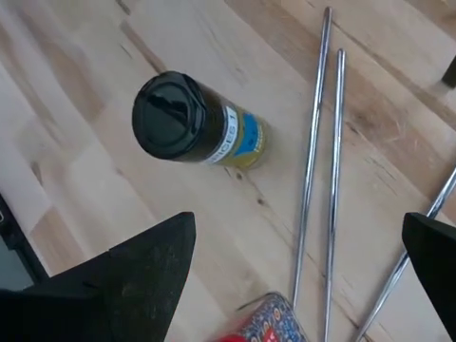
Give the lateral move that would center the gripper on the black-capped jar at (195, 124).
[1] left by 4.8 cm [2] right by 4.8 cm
1
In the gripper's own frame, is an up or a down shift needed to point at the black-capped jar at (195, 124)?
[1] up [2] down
1
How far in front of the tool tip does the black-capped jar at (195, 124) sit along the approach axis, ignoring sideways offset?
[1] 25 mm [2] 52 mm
2
